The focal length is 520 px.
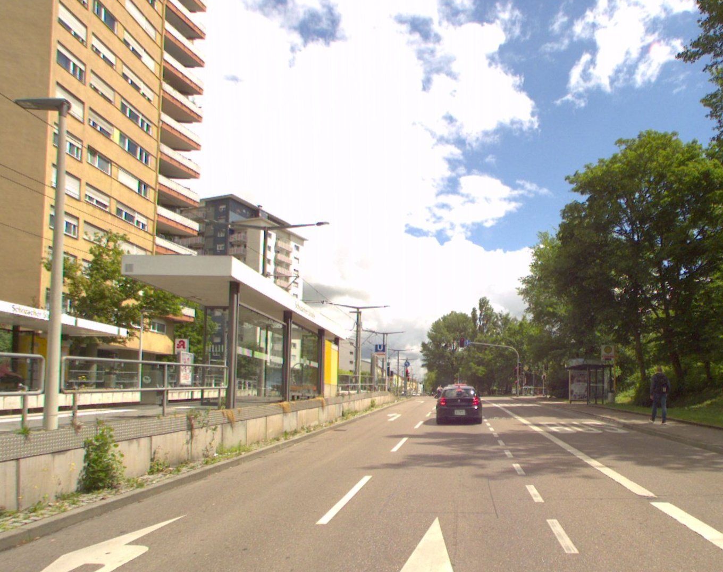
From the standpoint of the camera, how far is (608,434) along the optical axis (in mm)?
13053

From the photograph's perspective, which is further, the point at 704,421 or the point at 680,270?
the point at 680,270

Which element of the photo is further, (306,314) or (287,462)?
(306,314)

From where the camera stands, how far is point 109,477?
7436 mm

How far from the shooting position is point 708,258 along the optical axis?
20522 millimetres

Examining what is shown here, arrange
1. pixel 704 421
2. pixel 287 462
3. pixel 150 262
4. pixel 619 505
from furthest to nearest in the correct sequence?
pixel 704 421, pixel 150 262, pixel 287 462, pixel 619 505

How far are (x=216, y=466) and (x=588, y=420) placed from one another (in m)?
14.5

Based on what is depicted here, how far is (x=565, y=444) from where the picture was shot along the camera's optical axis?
11458 millimetres

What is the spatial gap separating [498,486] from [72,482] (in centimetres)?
551

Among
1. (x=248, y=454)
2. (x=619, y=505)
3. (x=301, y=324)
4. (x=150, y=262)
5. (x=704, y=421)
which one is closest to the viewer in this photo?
(x=619, y=505)

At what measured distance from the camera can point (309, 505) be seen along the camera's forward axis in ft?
20.9

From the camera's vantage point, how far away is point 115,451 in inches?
298

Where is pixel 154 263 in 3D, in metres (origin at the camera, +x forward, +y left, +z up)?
(11.90, 4.09, 0.35)

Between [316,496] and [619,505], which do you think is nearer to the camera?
[619,505]

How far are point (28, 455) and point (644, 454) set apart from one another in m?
10.0

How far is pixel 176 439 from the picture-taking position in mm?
9277

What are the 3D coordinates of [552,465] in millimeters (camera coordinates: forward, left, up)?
(8459, -3427, -3132)

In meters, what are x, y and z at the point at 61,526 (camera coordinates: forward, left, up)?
(5.90, 3.16, -2.58)

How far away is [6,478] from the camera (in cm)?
605

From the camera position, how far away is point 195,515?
6.18 metres

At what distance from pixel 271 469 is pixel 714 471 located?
7675mm

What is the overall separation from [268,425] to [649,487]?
9.39m

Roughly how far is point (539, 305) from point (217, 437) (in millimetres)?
32620
